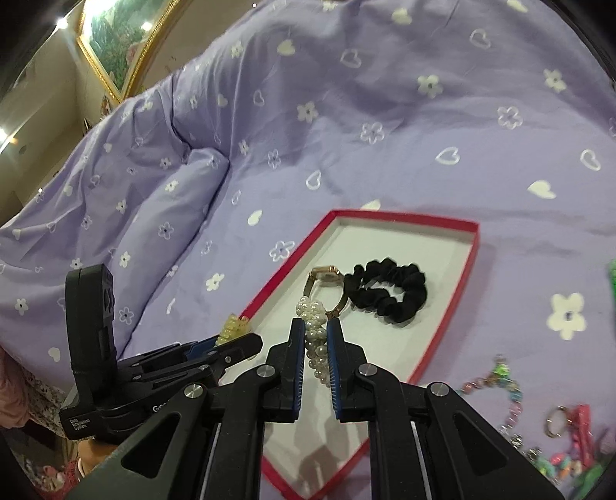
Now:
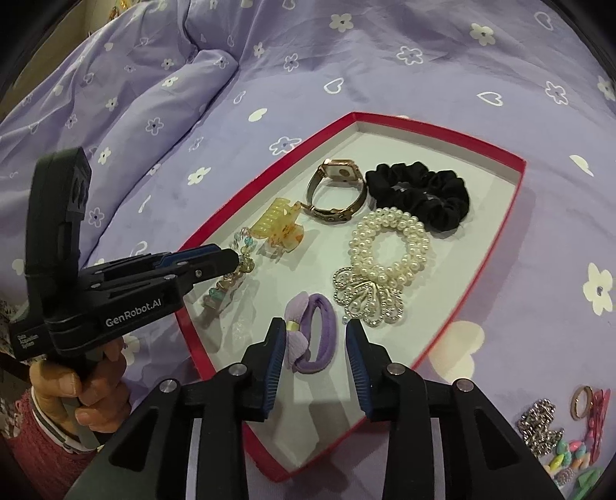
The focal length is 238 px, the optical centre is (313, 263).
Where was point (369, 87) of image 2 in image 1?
[343, 178]
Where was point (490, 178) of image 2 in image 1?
[452, 247]
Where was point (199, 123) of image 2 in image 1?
[205, 224]
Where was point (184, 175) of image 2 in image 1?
[202, 280]
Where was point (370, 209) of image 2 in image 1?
[351, 306]
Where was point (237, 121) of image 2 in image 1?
[239, 225]
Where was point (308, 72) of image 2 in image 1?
[290, 167]
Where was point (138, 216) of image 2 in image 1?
[167, 317]
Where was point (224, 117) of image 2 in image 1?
[226, 219]
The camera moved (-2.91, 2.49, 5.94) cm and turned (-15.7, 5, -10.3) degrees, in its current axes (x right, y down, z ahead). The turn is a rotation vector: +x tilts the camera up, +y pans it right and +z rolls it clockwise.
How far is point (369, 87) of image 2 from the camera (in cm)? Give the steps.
In image 1: (343, 178)
Lens distortion: too large to triangulate
Depth ~ 26.6 cm
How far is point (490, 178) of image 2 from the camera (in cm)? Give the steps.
In image 1: (452, 247)
Lens distortion: too large to triangulate
Depth ~ 16.0 cm
